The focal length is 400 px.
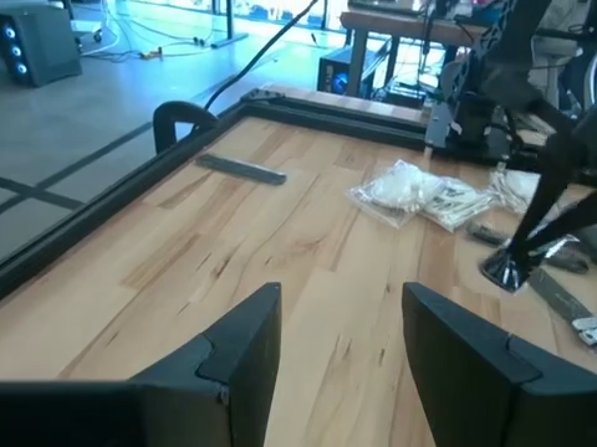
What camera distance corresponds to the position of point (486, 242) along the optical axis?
0.442 meters

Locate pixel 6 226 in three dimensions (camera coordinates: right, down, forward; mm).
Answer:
(-1262, 14, 1767)

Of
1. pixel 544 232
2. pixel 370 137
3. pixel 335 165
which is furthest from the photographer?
pixel 370 137

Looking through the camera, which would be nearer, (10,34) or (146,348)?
(146,348)

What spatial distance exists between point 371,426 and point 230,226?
251 mm

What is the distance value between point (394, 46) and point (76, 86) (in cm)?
245.3

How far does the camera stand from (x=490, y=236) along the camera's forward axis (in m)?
0.443

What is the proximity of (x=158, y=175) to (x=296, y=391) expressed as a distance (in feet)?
1.099

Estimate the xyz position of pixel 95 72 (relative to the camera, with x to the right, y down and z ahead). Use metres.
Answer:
(-1.744, -1.298, 3.500)

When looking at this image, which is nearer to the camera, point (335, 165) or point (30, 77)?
point (335, 165)

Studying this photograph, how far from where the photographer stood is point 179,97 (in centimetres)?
314.6

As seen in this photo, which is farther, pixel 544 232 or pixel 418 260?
pixel 418 260

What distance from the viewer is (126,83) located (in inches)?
131.05

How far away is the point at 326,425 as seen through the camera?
0.268 m

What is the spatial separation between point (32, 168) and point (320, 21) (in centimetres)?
336.8

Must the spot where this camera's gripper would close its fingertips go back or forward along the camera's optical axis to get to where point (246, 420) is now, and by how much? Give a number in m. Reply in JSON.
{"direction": "back", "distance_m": 0.041}

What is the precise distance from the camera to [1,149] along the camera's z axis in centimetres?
232.9

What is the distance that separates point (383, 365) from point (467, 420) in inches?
9.84

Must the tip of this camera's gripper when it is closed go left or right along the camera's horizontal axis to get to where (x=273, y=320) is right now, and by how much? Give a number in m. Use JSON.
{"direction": "left", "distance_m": 0.019}

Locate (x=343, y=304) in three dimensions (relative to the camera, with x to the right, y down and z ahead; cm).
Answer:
(4.1, 7.2, 35.7)

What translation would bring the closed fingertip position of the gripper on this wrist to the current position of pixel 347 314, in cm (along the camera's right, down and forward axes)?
(2.9, 5.9, 23.9)

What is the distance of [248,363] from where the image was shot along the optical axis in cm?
6.7

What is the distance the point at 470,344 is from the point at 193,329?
0.288 meters

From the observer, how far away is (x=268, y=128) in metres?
0.659

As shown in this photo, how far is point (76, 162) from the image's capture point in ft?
7.408

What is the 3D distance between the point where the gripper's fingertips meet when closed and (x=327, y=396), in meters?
0.204

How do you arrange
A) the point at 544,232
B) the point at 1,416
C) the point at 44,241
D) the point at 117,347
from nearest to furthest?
the point at 1,416 < the point at 544,232 < the point at 117,347 < the point at 44,241
